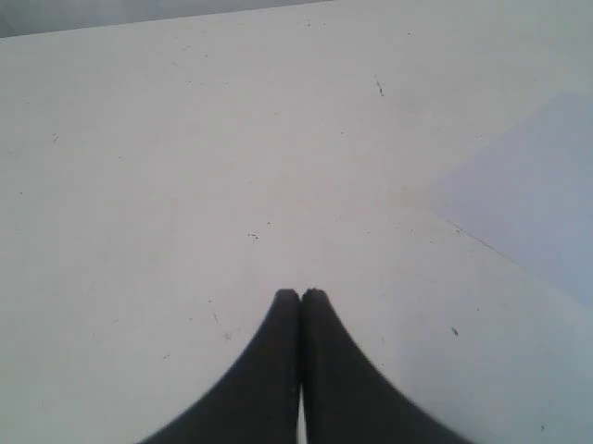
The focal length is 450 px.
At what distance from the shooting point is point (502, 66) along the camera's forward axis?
0.46m

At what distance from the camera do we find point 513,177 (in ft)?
1.10

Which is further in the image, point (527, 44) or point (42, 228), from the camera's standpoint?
point (527, 44)

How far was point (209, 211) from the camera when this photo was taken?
341 millimetres

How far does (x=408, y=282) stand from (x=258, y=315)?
9.3 cm

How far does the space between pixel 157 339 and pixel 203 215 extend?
0.10 metres

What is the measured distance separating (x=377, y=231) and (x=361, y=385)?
0.24 meters

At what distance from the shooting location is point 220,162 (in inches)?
15.16

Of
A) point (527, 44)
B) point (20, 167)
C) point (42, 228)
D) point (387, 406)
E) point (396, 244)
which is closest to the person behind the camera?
point (387, 406)

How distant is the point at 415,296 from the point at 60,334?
21.2 cm

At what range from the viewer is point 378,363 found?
0.24 m

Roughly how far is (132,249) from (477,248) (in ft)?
0.76

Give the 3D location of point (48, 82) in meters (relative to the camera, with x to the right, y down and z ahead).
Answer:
(-0.277, -0.133, 0.517)

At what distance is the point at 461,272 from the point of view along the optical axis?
0.28 meters

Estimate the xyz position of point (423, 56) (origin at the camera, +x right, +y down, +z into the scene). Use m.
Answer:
(0.136, -0.153, 0.485)

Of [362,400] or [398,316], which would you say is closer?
[362,400]

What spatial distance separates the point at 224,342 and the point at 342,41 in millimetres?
388

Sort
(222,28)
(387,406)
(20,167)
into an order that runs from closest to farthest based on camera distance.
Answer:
(387,406)
(20,167)
(222,28)

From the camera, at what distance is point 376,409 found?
0.07 metres

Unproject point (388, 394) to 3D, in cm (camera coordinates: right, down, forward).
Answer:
(1.5, 3.1, 7.3)

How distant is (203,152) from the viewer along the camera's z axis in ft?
1.30

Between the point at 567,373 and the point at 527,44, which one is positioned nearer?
the point at 567,373

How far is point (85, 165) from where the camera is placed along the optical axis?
1.309 feet
